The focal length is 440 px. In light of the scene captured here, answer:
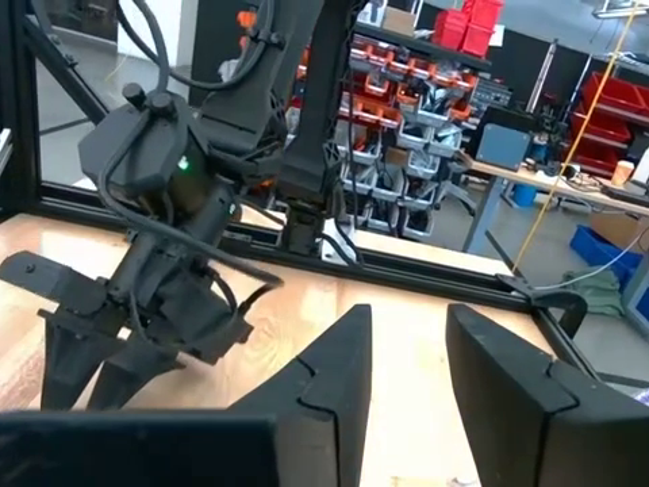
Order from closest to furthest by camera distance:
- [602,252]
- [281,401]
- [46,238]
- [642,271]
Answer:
[281,401]
[46,238]
[642,271]
[602,252]

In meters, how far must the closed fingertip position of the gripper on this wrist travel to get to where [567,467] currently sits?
0.058

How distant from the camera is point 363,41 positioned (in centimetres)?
200.6

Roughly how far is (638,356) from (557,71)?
114.75 inches

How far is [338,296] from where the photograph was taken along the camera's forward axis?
57.5cm

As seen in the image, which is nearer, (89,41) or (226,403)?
(226,403)

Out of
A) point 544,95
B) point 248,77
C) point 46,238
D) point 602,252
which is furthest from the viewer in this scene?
point 544,95

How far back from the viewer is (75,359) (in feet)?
0.996

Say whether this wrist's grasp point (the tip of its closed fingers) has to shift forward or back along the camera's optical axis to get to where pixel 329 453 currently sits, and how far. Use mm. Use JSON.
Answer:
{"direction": "back", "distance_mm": 55}

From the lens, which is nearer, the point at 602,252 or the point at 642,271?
the point at 642,271

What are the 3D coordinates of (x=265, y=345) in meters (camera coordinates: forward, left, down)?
(0.460, 0.059, 0.106)

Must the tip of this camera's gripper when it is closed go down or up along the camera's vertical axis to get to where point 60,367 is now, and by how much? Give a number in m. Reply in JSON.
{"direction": "down", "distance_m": 0.062}

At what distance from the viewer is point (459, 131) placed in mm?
2089

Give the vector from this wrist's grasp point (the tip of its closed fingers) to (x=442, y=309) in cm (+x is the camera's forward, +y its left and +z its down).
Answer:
(49.4, -14.6, 7.3)

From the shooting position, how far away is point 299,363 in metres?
0.073

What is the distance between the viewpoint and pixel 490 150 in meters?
2.046

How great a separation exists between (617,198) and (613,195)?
0.078 feet

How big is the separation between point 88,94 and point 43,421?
592mm

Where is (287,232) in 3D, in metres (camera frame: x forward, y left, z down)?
(0.611, 0.049, -0.016)

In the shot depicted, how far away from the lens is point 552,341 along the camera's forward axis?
57.3 centimetres

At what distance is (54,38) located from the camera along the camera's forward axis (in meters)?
0.519

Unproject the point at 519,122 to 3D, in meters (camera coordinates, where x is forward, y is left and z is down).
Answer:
(1.988, -0.927, -0.574)

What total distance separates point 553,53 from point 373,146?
292.8cm

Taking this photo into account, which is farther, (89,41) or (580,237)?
(89,41)

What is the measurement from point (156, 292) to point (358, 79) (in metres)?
1.977

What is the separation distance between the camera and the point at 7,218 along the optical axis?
578 mm

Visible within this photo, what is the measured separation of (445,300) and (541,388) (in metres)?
0.585
